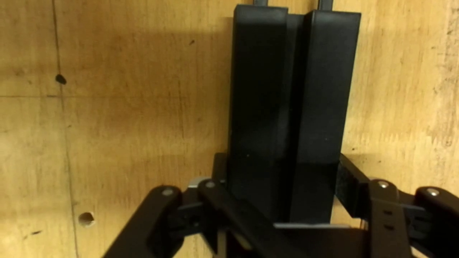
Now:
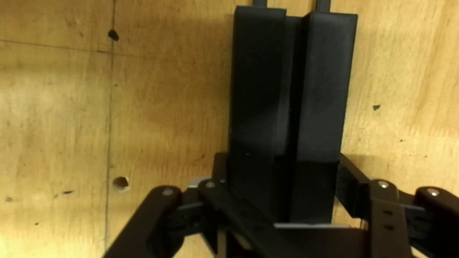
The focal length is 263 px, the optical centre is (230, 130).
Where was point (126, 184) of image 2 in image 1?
[92, 218]
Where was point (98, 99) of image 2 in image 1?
[54, 141]
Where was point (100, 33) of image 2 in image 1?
[47, 79]
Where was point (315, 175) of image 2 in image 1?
moved
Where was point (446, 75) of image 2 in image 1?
[388, 82]
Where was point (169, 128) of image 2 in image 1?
[126, 161]
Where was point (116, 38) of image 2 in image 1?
[64, 82]
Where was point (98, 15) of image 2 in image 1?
[43, 62]
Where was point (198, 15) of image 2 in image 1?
[139, 51]
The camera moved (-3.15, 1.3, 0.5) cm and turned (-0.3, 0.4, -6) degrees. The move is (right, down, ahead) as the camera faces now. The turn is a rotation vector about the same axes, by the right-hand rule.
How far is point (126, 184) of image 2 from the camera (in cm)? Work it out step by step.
Same point in image 1: (92, 218)
Lens distortion: small
With the camera's turn undone = (92, 218) rotated by (0.3, -0.4, 6) degrees = (81, 202)
Disparity in x = 81 − 126 = -45 px
Pixels from centre = 81 − 230 = -149 px
Depth = (focal length × move right − pixels from centre × move ahead) ÷ disparity = (263 × (-3.15) − (-149) × 0.5) ÷ (-45) = (-828.45 − (-74.5)) ÷ (-45) = -753.95 ÷ (-45) = 16.8 cm
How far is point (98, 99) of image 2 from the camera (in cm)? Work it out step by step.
Same point in image 1: (54, 141)
Lens distortion: small
With the camera's turn undone = (54, 141) rotated by (0.3, -0.4, 6) degrees = (51, 121)
Disparity in x = 51 − 98 = -47 px
Pixels from centre = 51 − 230 = -179 px
Depth = (focal length × move right − pixels from centre × move ahead) ÷ disparity = (263 × (-3.15) − (-179) × 0.5) ÷ (-47) = (-828.45 − (-89.5)) ÷ (-47) = -738.95 ÷ (-47) = 15.7 cm
